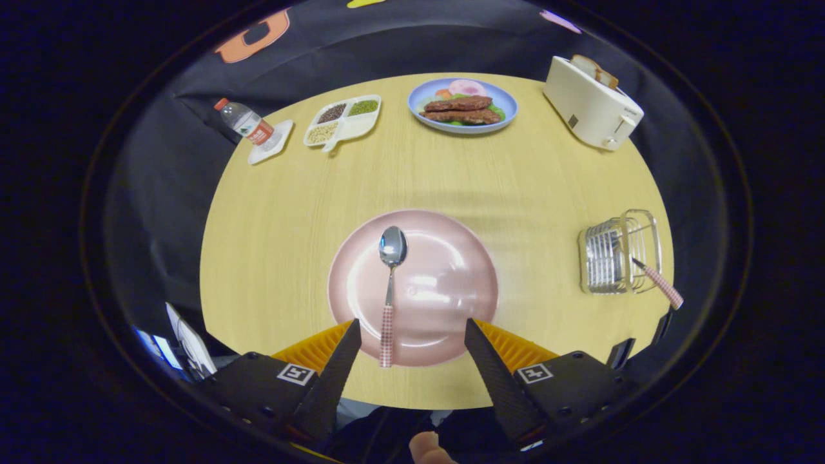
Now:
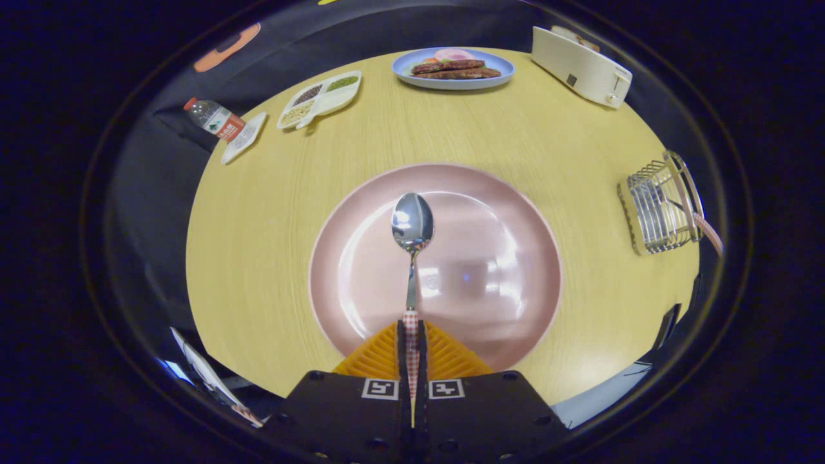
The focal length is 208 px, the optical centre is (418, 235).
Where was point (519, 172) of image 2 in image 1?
[490, 217]
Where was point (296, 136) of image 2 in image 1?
[321, 155]
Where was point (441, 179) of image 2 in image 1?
[425, 220]
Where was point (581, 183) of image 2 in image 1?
[544, 228]
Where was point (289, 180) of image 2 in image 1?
[313, 196]
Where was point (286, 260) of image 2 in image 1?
[306, 261]
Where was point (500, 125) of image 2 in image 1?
[487, 173]
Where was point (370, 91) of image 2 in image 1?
[387, 122]
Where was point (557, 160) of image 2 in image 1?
[528, 207]
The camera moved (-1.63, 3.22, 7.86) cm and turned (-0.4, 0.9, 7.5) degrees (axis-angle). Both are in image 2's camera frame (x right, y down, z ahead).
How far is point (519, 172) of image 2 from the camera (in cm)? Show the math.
Match in image 1: (490, 217)
Lens distortion: too large to triangulate
Estimated depth ≈ 18.4 cm
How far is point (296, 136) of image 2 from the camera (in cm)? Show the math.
Match in image 1: (321, 155)
Lens distortion: too large to triangulate
Estimated depth ≈ 25.2 cm
